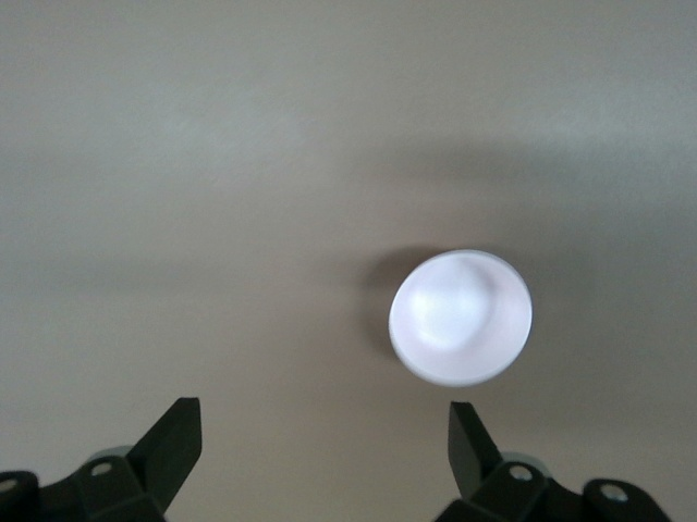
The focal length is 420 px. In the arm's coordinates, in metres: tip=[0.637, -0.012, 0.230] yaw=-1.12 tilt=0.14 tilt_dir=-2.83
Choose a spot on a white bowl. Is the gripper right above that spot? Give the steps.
White bowl: at (461, 312)
Where the gripper would land: (345, 275)
Error right in the image: about 0.107 m
Error up in the image: about -0.038 m
Image right, in the arm's axes = (cos(yaw), sin(yaw)) = (cos(-1.12), sin(-1.12)) = (0.436, -0.900)
Image up, in the arm's axes = (-sin(yaw), cos(yaw)) = (0.900, 0.436)
Move = error right * image right + error up * image up = 0.107 * (0.436, -0.900) + (-0.038) * (0.900, 0.436) = (0.012, -0.113) m
New position = tip + move = (0.637, -0.012) + (0.012, -0.113) = (0.649, -0.125) m
Length of the move = sqrt(0.012^2 + (-0.113)^2) = 0.114 m
Lined up (within 0.02 m)? 0.114 >= 0.02, so no
